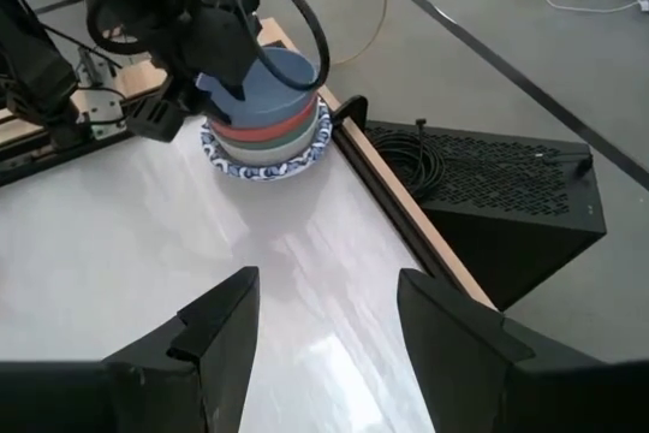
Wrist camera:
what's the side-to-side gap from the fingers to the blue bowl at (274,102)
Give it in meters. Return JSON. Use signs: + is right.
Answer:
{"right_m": -0.030}
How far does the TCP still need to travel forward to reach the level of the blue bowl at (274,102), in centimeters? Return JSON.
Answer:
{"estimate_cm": 39.4}
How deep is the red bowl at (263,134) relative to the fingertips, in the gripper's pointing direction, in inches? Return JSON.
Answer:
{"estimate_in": 15.1}
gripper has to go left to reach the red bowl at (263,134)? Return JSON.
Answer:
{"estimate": true}
